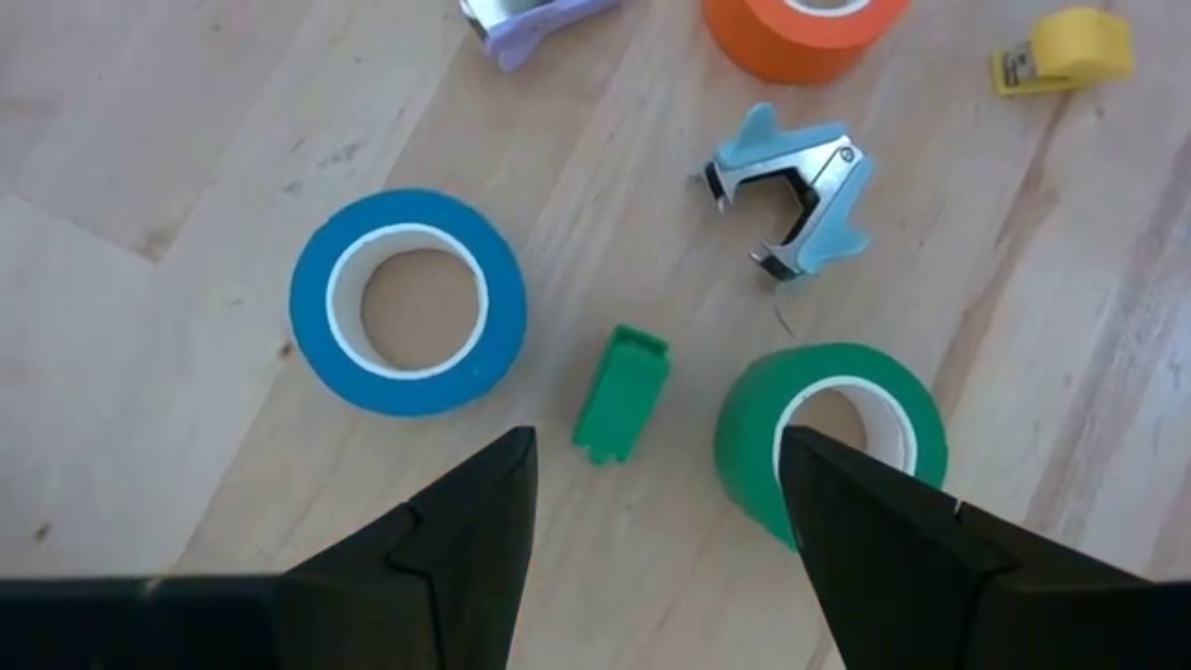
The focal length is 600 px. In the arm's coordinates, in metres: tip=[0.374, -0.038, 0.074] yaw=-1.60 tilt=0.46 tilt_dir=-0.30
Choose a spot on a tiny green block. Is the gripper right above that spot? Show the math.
Tiny green block: at (620, 393)
Going straight down, the gripper lands at: (608, 428)
Gap right in the image ≈ 0.003 m
Gap up in the image ≈ 0.009 m
Image right, in the arm's axes = (cos(yaw), sin(yaw)) = (cos(-1.60), sin(-1.60)) = (-0.029, -1.000)
Image up, in the arm's axes = (-sin(yaw), cos(yaw)) = (1.000, -0.029)
Move = gap right * image right + gap up * image up = 0.003 * (-0.029, -1.000) + 0.009 * (1.000, -0.029) = (0.009, -0.003) m
Goal = tip + move = (0.374, -0.038) + (0.009, -0.003) = (0.383, -0.041) m
Distance to move = sqrt(0.009^2 + (-0.003)^2) = 0.009 m
Lined up (within 0.02 m)? 0.009 < 0.02, so yes
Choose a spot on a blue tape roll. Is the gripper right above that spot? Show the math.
Blue tape roll: at (408, 300)
Going straight down, the gripper lands at: (608, 428)
Gap right in the image ≈ -0.060 m
Gap up in the image ≈ 0.037 m
Image right, in the arm's axes = (cos(yaw), sin(yaw)) = (cos(-1.60), sin(-1.60)) = (-0.029, -1.000)
Image up, in the arm's axes = (-sin(yaw), cos(yaw)) = (1.000, -0.029)
Move = gap right * image right + gap up * image up = -0.060 * (-0.029, -1.000) + 0.037 * (1.000, -0.029) = (0.039, 0.059) m
Goal = tip + move = (0.374, -0.038) + (0.039, 0.059) = (0.413, 0.021) m
Distance to move = sqrt(0.039^2 + 0.059^2) = 0.071 m
Lined up (within 0.02 m)? 0.071 >= 0.02, so no
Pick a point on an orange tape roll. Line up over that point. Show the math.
Orange tape roll: at (802, 28)
Going straight down, the gripper lands at: (608, 428)
Gap right in the image ≈ 0.056 m
Gap up in the image ≈ 0.117 m
Image right, in the arm's axes = (cos(yaw), sin(yaw)) = (cos(-1.60), sin(-1.60)) = (-0.029, -1.000)
Image up, in the arm's axes = (-sin(yaw), cos(yaw)) = (1.000, -0.029)
Move = gap right * image right + gap up * image up = 0.056 * (-0.029, -1.000) + 0.117 * (1.000, -0.029) = (0.115, -0.059) m
Goal = tip + move = (0.374, -0.038) + (0.115, -0.059) = (0.489, -0.097) m
Distance to move = sqrt(0.115^2 + (-0.059)^2) = 0.129 m
Lined up before moving (within 0.02 m)? 0.129 >= 0.02, so no
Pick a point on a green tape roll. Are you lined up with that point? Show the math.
Green tape roll: at (752, 432)
Going straight down, the gripper lands at: (608, 428)
Gap right in the image ≈ 0.040 m
Gap up in the image ≈ -0.002 m
Image right, in the arm's axes = (cos(yaw), sin(yaw)) = (cos(-1.60), sin(-1.60)) = (-0.029, -1.000)
Image up, in the arm's axes = (-sin(yaw), cos(yaw)) = (1.000, -0.029)
Move = gap right * image right + gap up * image up = 0.040 * (-0.029, -1.000) + (-0.002) * (1.000, -0.029) = (-0.003, -0.040) m
Goal = tip + move = (0.374, -0.038) + (-0.003, -0.040) = (0.371, -0.078) m
Distance to move = sqrt((-0.003)^2 + (-0.040)^2) = 0.040 m
Lined up (within 0.02 m)? 0.040 >= 0.02, so no
